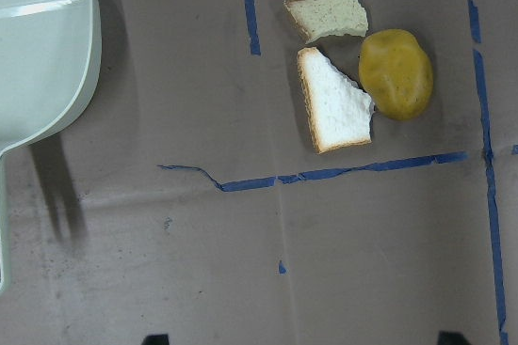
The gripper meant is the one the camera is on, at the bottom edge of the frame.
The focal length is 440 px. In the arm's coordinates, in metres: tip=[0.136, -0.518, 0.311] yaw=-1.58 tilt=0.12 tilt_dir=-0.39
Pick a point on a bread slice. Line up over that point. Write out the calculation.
Bread slice: at (339, 108)
Going straight down, the gripper lands at: (269, 239)
Error right in the image ≈ 0.075 m
Error up in the image ≈ 0.137 m
Image right, in the arm's axes = (cos(yaw), sin(yaw)) = (cos(-1.58), sin(-1.58)) = (-0.009, -1.000)
Image up, in the arm's axes = (-sin(yaw), cos(yaw)) = (1.000, -0.009)
Move = error right × image right + error up × image up = 0.075 × (-0.009, -1.000) + 0.137 × (1.000, -0.009) = (0.136, -0.076) m
New position = tip + move = (0.136, -0.518) + (0.136, -0.076) = (0.272, -0.594) m
Distance to move = √(0.136² + (-0.076)²) = 0.156 m
Lined up to begin with (within 0.02 m)? 0.156 ≥ 0.02, so no
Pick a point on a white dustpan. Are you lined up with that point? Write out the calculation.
White dustpan: at (34, 42)
Going straight down, the gripper lands at: (269, 239)
Error right in the image ≈ -0.237 m
Error up in the image ≈ 0.211 m
Image right, in the arm's axes = (cos(yaw), sin(yaw)) = (cos(-1.58), sin(-1.58)) = (-0.009, -1.000)
Image up, in the arm's axes = (-sin(yaw), cos(yaw)) = (1.000, -0.009)
Move = error right × image right + error up × image up = -0.237 × (-0.009, -1.000) + 0.211 × (1.000, -0.009) = (0.213, 0.235) m
New position = tip + move = (0.136, -0.518) + (0.213, 0.235) = (0.349, -0.283) m
Distance to move = √(0.213² + 0.235²) = 0.317 m
Lined up (within 0.02 m)? 0.317 ≥ 0.02, so no
